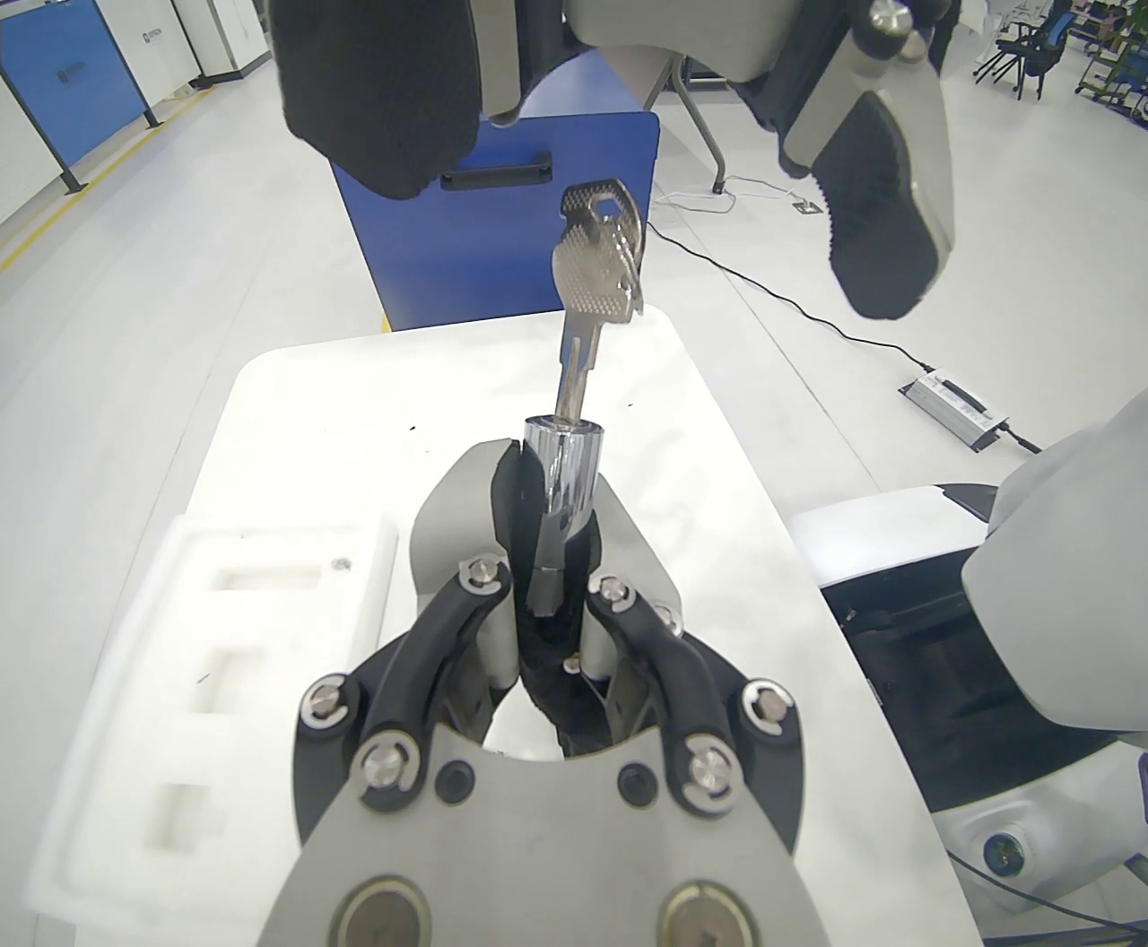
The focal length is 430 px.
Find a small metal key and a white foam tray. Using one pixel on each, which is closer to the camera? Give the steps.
Small metal key: at (595, 257), depth ≈ 9.5 cm
White foam tray: at (169, 837), depth ≈ 25.0 cm
Depths: 9.5 < 25.0
Closer: small metal key
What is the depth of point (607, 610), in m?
0.08
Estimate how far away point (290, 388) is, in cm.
54.6
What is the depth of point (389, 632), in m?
0.36
